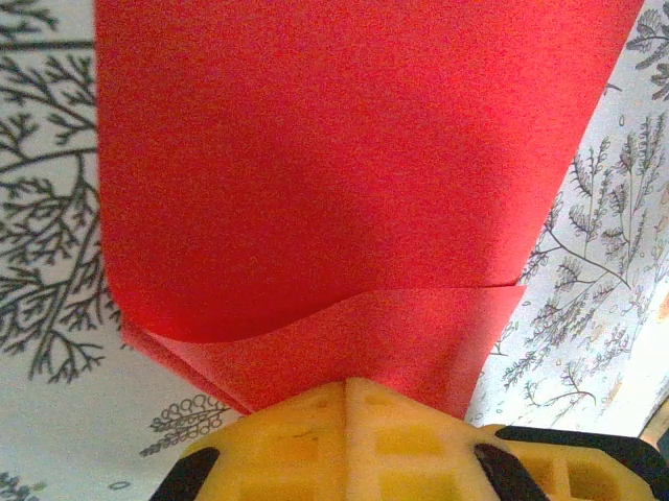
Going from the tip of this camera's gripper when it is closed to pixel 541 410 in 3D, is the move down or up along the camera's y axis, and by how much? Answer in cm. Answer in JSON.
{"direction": "down", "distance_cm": 3.7}

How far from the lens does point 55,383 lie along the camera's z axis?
5.6 cm

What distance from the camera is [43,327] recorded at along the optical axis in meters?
0.053

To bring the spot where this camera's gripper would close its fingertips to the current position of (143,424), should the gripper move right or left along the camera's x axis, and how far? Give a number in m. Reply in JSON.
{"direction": "left", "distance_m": 0.034}

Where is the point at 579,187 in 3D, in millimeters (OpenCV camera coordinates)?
(71, -19, 119)

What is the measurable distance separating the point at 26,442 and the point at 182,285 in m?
0.030

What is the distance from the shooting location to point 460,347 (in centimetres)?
11.1

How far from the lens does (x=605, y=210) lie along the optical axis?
0.136 meters

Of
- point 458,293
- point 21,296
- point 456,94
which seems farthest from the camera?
point 458,293

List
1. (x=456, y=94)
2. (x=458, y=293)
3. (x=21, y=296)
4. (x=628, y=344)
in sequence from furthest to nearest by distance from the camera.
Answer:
(x=628, y=344)
(x=458, y=293)
(x=456, y=94)
(x=21, y=296)

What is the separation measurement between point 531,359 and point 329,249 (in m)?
0.112

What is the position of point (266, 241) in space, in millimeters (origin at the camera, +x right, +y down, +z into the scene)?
(-12, -2, 67)

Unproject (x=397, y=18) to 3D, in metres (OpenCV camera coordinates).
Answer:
(0.009, -0.036, 0.063)

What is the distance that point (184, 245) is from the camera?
60 millimetres

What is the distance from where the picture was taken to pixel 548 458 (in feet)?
0.335

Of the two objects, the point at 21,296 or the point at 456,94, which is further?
the point at 456,94

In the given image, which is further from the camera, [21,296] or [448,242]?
[448,242]

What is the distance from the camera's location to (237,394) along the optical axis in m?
0.075

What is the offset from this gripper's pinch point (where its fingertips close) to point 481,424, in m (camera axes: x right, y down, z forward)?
(0.051, 0.029, 0.054)

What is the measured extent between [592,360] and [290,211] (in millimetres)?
190

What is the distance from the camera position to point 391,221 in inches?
3.15

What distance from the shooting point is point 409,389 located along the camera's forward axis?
4.19 inches

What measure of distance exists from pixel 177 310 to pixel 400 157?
0.153 ft

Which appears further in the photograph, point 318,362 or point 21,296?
point 318,362

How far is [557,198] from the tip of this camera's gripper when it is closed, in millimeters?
81

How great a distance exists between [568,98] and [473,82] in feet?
0.112

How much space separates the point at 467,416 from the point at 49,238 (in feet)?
0.434
